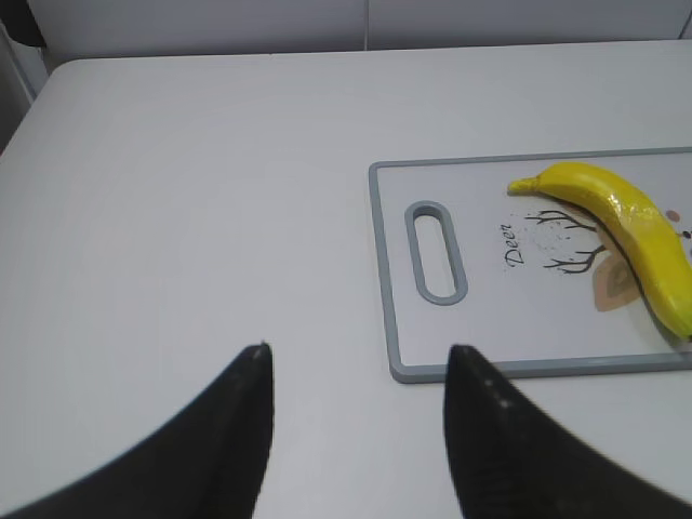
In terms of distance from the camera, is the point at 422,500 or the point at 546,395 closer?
the point at 422,500

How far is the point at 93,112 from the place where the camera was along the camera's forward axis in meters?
0.613

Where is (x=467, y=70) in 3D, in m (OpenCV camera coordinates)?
(0.141, -0.206, 0.634)

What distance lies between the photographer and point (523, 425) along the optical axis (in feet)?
0.289

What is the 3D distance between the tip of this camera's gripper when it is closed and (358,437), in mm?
250

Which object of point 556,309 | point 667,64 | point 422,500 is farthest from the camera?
point 667,64

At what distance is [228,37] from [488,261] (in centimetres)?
44.9

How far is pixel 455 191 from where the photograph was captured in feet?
1.625

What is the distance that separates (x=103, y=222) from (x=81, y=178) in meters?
0.075

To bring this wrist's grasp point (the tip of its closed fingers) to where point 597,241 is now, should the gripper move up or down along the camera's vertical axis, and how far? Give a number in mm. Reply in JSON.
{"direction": "up", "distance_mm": 35}

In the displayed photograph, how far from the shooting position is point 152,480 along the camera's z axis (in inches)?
2.76

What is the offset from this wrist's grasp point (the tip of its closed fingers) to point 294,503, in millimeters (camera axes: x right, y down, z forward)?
(-35, 126, 206)

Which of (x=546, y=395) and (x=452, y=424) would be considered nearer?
(x=452, y=424)

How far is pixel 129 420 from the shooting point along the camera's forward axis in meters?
0.365

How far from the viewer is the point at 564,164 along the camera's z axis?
474mm

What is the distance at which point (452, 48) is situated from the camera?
2.239 ft

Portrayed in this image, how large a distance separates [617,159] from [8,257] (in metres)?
0.566

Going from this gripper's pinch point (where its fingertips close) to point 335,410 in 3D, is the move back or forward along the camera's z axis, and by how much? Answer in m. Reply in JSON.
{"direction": "forward", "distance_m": 0.244}

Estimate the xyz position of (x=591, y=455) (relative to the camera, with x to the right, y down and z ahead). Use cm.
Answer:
(3.5, 3.1, 7.8)

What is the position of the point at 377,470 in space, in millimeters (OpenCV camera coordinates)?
(18, 143, 337)

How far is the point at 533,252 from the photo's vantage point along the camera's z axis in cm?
44.3

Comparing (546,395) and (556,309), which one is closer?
(546,395)

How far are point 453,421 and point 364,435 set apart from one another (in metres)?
0.250

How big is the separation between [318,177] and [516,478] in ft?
1.469

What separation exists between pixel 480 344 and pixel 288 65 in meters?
0.438

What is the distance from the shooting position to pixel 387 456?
34.2 cm

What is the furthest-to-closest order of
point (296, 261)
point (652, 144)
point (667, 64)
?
point (667, 64) > point (652, 144) > point (296, 261)
